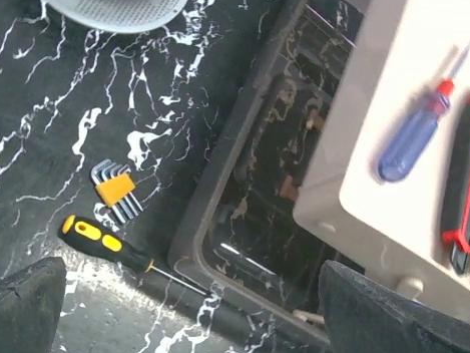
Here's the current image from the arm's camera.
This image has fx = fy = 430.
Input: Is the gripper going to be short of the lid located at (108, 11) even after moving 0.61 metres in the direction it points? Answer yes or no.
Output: no
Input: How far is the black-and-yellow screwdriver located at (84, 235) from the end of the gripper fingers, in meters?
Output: about 0.234 metres
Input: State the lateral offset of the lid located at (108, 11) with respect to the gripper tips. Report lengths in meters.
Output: 0.086 metres to the left
